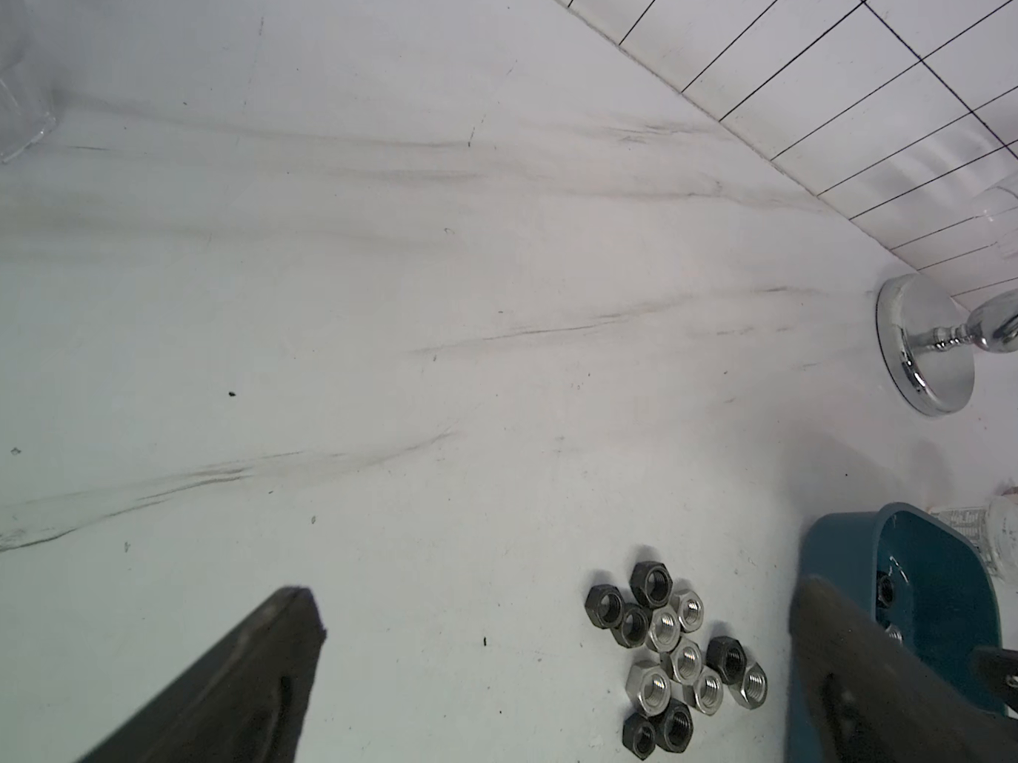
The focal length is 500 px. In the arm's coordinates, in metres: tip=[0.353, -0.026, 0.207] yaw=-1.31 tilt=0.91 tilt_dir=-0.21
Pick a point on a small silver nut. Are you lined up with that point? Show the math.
Small silver nut: pixel (650, 690)
Going straight down, the gripper lands at: (347, 533)
Error right in the picture ≈ 0.189 m
Error up in the picture ≈ -0.093 m
Picture right, in the arm's axes = (cos(yaw), sin(yaw)) = (cos(-1.31), sin(-1.31)) = (0.258, -0.966)
Picture up, in the arm's axes = (-sin(yaw), cos(yaw)) = (0.966, 0.258)
Move = error right · picture right + error up · picture up = 0.189 · (0.258, -0.966) + (-0.093) · (0.966, 0.258) = (-0.041, -0.207) m
New position = tip + move = (0.353, -0.026) + (-0.041, -0.207) = (0.312, -0.233) m
Length of the move = √((-0.041)² + (-0.207)²) = 0.211 m
Lined up (within 0.02 m)? 0.211 ≥ 0.02, so no
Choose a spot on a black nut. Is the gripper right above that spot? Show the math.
Black nut: pixel (650, 582)
Going straight down, the gripper lands at: (347, 533)
Error right in the picture ≈ 0.194 m
Error up in the picture ≈ -0.036 m
Picture right, in the arm's axes = (cos(yaw), sin(yaw)) = (cos(-1.31), sin(-1.31)) = (0.258, -0.966)
Picture up, in the arm's axes = (-sin(yaw), cos(yaw)) = (0.966, 0.258)
Move = error right · picture right + error up · picture up = 0.194 · (0.258, -0.966) + (-0.036) · (0.966, 0.258) = (0.015, -0.197) m
New position = tip + move = (0.353, -0.026) + (0.015, -0.197) = (0.368, -0.223) m
Length of the move = √(0.015² + (-0.197)²) = 0.198 m
Lined up (within 0.02 m)? 0.198 ≥ 0.02, so no
